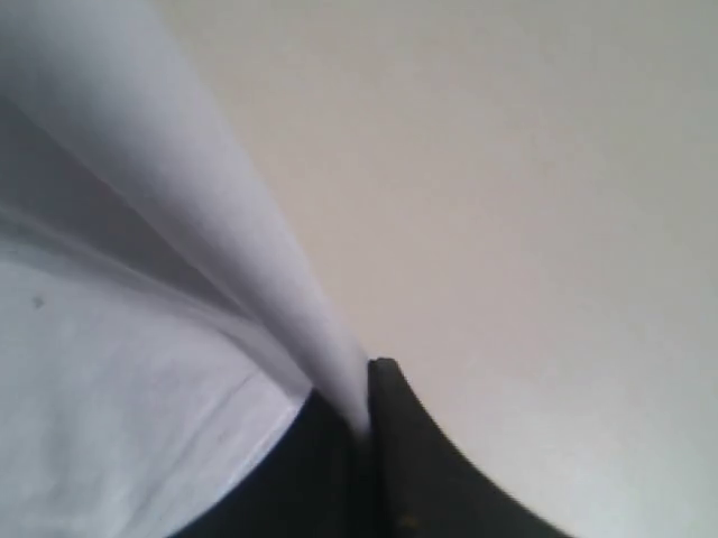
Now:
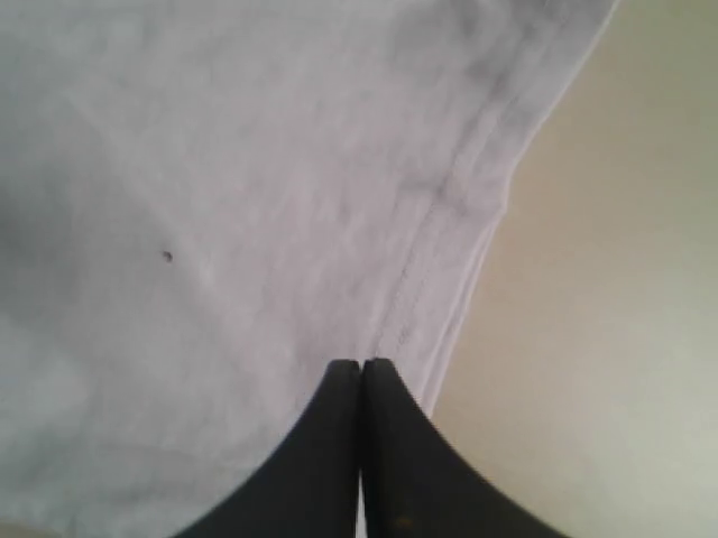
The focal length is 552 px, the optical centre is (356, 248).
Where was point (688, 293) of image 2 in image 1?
[553, 380]
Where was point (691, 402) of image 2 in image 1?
[531, 478]
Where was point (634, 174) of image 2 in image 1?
[535, 266]
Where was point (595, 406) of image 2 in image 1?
hidden
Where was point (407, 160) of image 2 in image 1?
[357, 188]
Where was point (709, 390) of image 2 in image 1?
[549, 472]
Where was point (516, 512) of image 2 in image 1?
on the gripper
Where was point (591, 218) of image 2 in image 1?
[491, 289]
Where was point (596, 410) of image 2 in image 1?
hidden
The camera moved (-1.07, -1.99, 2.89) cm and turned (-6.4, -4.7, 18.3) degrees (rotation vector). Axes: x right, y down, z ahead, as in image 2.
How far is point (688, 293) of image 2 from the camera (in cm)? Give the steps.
In image 1: (553, 380)
Lens distortion: small
Without the rotation = (553, 380) rotated by (6.4, 4.7, -18.3) degrees = (625, 244)
Shift in x = 625 - 688 = -63 px
Pixels from centre = 625 - 356 = 269 px
Depth = (focal length · move right - pixels from centre · move ahead) / shift = (552 · (-1.07) - 269 · 2.89) / (-63) = (-590.64 - 777.41) / (-63) = -1368.05 / (-63) = 21.7 cm
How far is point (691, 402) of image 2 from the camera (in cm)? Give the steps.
In image 1: (531, 478)
Lens distortion: small
Without the rotation = (531, 478) rotated by (6.4, 4.7, -18.3) degrees = (629, 343)
Shift in x = 629 - 691 = -62 px
Pixels from centre = 629 - 356 = 273 px
Depth = (focal length · move right - pixels from centre · move ahead) / shift = (552 · (-1.07) - 273 · 2.89) / (-62) = (-590.64 - 788.97) / (-62) = -1379.61 / (-62) = 22.3 cm
